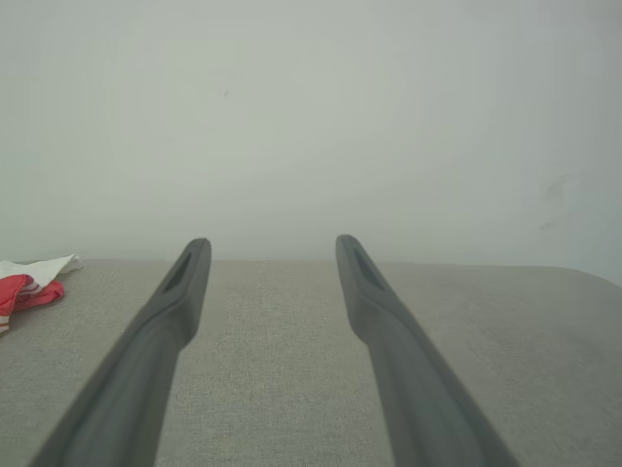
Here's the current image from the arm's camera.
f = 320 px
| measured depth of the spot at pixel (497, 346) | 36.9 centimeters |
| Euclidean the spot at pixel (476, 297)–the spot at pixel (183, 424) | 40.5 centimeters |
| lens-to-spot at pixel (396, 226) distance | 71.7 centimeters |
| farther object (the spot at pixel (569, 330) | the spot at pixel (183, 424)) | the spot at pixel (569, 330) |
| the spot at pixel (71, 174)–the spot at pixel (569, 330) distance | 83.5 centimeters |
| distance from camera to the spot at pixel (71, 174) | 56.4 centimeters |
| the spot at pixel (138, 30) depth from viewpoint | 49.1 centimeters |
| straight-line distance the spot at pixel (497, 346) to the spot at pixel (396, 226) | 37.7 centimeters |
